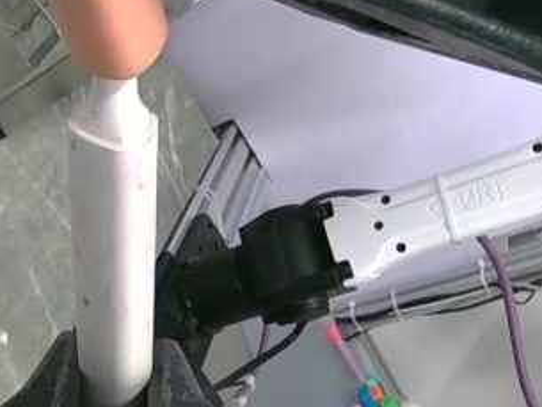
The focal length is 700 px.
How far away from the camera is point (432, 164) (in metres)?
0.840

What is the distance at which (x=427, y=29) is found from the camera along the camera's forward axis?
0.101 m

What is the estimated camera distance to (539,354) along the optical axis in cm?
105.1

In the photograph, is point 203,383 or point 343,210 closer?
point 343,210

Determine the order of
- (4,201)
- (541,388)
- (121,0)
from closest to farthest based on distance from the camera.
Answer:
(121,0), (4,201), (541,388)

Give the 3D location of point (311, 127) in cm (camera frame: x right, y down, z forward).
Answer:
(4.4, -8.7, 83.6)

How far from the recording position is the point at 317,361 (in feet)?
2.669

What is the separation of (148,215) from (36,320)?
371mm

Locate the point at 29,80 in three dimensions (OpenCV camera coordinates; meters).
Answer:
(-0.158, -0.081, 0.446)

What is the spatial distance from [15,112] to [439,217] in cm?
29.8

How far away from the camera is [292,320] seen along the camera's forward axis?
1.819 feet

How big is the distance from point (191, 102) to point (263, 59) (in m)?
0.099

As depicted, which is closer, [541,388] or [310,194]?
[310,194]

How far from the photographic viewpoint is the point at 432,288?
0.886 m

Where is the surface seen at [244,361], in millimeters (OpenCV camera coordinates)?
(-25, 150, 657)

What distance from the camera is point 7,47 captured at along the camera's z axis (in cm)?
40.8

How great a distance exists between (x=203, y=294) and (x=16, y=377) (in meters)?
0.197

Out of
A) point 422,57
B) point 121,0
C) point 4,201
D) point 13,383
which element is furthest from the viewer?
point 422,57

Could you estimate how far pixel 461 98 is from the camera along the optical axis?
0.794 metres

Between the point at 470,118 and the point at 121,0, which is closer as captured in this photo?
the point at 121,0

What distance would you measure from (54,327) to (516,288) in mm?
578

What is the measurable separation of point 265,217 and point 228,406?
0.576 ft

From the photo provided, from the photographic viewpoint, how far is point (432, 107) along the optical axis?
2.641 ft
